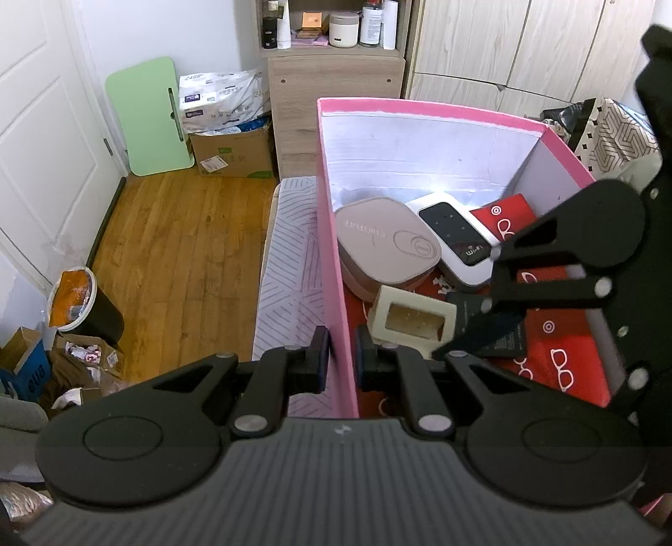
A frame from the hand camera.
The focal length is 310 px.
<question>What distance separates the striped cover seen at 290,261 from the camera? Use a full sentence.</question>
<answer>The distance from the camera to the striped cover seen at 290,261 is 0.234 meters.</answer>
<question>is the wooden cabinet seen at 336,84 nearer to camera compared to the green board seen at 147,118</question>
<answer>Yes</answer>
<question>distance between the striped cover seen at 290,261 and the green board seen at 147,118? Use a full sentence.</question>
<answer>As the crow flies, the striped cover seen at 290,261 to the green board seen at 147,118 is 1.435 meters.</answer>
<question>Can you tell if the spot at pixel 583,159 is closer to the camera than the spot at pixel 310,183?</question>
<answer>No</answer>
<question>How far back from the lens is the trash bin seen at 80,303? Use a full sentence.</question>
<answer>The estimated depth of the trash bin seen at 80,303 from the camera is 0.706 meters.</answer>
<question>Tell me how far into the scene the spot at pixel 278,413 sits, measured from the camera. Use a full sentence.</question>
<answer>The distance between the camera and the spot at pixel 278,413 comes out to 0.061 meters.</answer>
